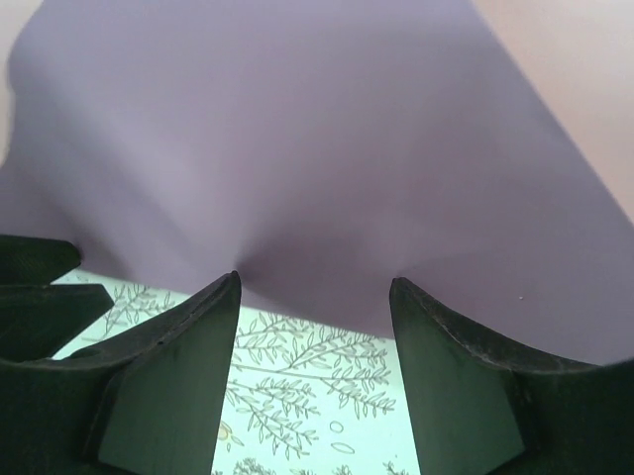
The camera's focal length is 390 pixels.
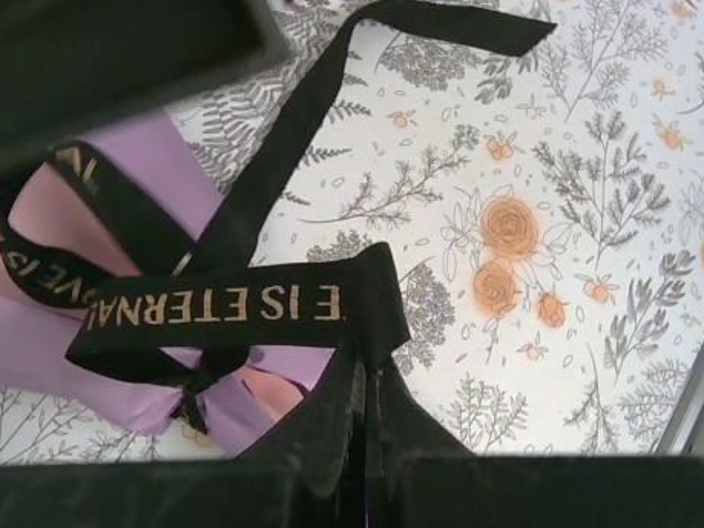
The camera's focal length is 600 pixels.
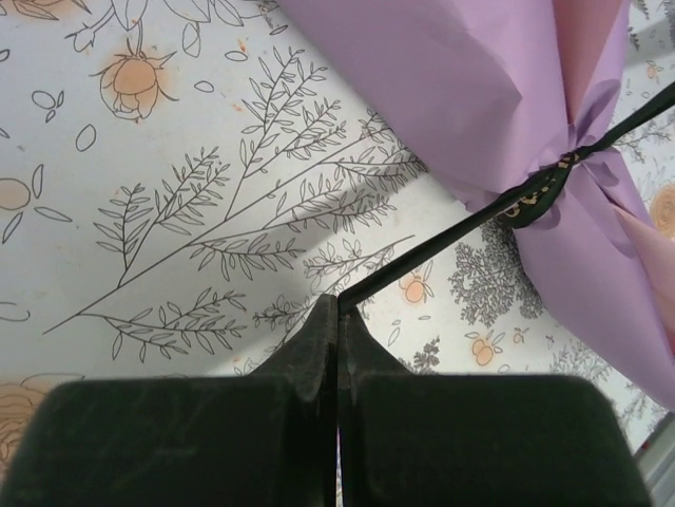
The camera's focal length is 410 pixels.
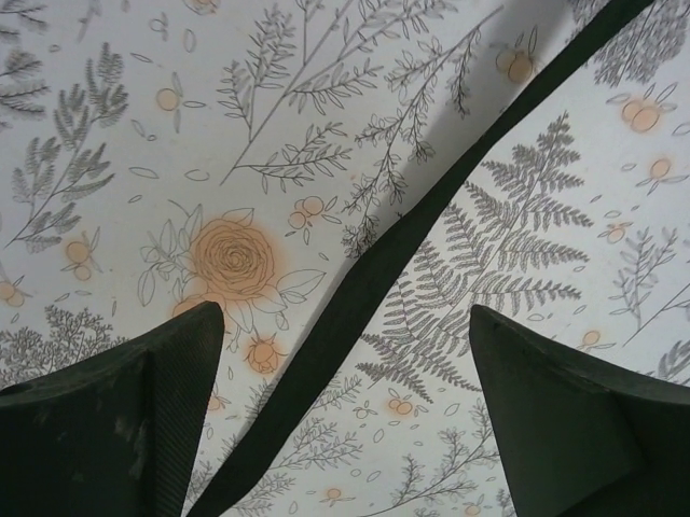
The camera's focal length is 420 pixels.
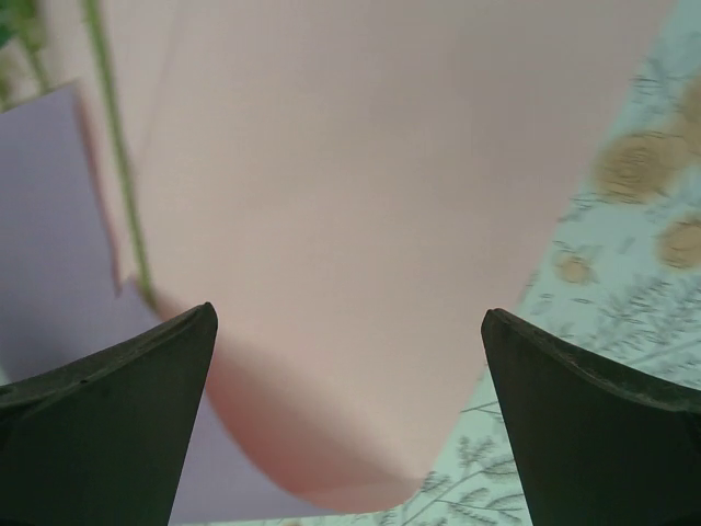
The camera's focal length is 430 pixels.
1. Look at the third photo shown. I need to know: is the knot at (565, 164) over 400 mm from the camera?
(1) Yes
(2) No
2
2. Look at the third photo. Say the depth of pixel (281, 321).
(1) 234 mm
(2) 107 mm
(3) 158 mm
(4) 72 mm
3
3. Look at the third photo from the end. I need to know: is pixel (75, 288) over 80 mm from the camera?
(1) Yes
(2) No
1
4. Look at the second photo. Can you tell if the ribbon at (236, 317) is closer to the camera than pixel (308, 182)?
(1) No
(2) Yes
2
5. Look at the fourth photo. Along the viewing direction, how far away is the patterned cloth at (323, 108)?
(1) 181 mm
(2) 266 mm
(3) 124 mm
1
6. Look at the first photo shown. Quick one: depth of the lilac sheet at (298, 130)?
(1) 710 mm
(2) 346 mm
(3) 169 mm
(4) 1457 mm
3
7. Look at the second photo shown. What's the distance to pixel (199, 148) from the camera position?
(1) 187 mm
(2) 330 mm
2
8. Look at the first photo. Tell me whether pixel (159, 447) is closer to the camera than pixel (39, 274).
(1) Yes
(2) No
1
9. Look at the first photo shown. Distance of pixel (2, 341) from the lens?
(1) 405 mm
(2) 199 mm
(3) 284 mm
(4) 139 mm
4
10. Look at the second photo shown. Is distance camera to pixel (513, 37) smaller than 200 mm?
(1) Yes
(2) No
2
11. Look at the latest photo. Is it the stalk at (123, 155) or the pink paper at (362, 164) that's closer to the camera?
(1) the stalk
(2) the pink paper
2
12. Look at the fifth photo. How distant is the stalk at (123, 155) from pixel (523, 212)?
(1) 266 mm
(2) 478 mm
1
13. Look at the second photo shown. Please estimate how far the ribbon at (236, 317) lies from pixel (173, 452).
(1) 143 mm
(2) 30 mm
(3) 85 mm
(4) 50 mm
1
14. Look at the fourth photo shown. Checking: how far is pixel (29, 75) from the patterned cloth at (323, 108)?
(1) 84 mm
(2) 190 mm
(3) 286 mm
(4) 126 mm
4
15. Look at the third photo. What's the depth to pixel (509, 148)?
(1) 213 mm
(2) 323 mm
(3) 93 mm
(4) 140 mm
4
